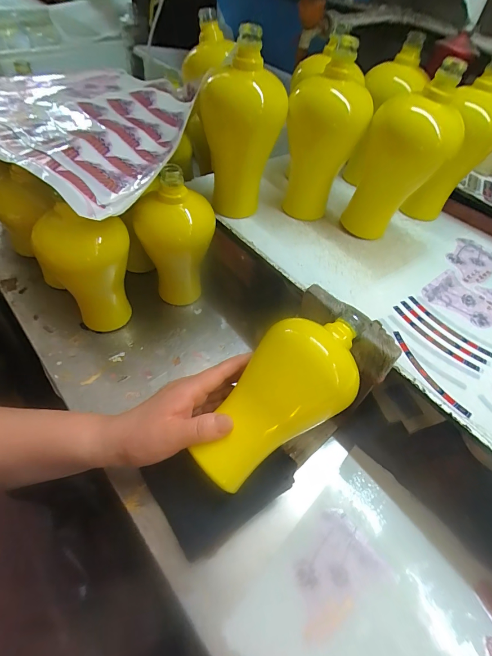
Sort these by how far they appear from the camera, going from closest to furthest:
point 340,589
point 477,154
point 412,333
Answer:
point 340,589
point 412,333
point 477,154

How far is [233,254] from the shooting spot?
19.64 inches

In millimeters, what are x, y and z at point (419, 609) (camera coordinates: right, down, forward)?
(169, 275, 324)

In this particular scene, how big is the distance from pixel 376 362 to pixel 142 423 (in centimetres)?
23.8

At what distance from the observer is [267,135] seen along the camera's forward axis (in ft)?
1.341

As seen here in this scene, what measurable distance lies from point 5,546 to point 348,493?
330 millimetres

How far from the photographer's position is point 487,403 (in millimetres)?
332

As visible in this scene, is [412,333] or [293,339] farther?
[412,333]

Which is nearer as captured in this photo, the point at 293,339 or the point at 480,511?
the point at 293,339

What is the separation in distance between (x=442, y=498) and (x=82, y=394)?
47.4 cm

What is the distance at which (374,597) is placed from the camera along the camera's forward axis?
32.8 centimetres

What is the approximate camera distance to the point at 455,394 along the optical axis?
13.32 inches

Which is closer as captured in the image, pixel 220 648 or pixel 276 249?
pixel 220 648

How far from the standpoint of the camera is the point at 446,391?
13.42 inches

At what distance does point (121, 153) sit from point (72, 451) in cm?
34.0

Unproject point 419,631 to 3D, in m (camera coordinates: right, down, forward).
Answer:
(0.165, 0.288, 0.315)

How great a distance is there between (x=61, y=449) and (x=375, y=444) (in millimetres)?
369

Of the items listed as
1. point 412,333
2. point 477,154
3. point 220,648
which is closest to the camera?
point 220,648

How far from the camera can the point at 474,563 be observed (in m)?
0.362

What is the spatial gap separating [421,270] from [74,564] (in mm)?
514

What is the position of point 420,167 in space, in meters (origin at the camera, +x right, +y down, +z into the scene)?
(0.216, -0.198, 0.410)

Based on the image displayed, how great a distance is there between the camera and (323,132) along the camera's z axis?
0.422 meters

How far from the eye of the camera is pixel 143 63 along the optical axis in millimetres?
637
